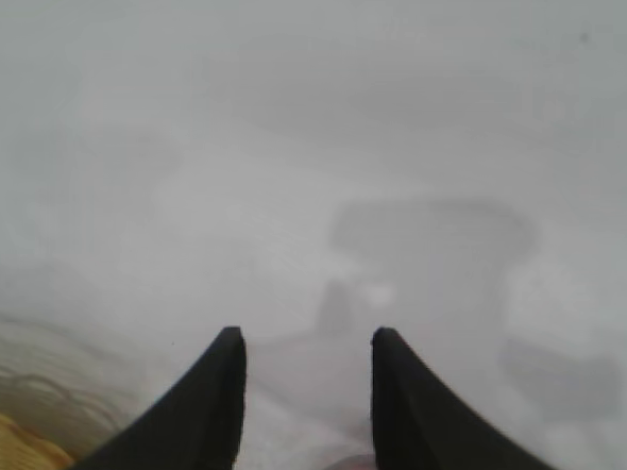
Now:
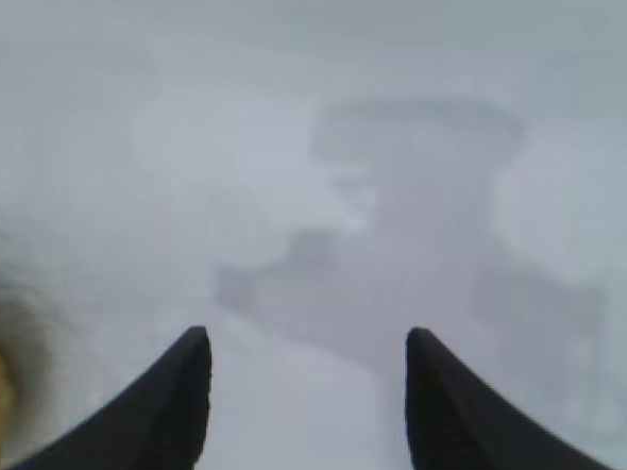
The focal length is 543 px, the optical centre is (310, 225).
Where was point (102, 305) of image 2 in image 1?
hidden
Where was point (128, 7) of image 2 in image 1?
[262, 145]
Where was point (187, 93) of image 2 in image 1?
[315, 229]
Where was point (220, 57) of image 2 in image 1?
[351, 198]
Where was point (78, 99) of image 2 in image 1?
[203, 227]
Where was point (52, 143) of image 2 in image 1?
[172, 267]
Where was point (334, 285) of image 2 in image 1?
hidden
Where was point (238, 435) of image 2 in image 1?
out of view
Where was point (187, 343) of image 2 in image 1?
on the gripper
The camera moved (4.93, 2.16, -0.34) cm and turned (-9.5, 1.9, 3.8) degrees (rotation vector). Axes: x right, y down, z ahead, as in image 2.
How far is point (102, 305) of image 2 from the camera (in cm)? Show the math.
Same point in image 1: hidden, so can't triangulate
Estimated depth ≈ 26.7 cm
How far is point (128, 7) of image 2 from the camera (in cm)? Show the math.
Same point in image 1: (262, 145)
Lens distortion: small
Without the rotation = (262, 145) rotated by (9.5, -1.9, -3.8) degrees = (233, 54)
Shift in x = 233 - 128 = 105 px
Pixels from centre = 233 - 310 = -77 px
Depth = (focal length * move right - pixels from centre * move ahead) / shift = (543 * 4.93 - (-77) * (-0.34)) / 105 = (2676.99 - 26.18) / 105 = 2650.81 / 105 = 25.2 cm
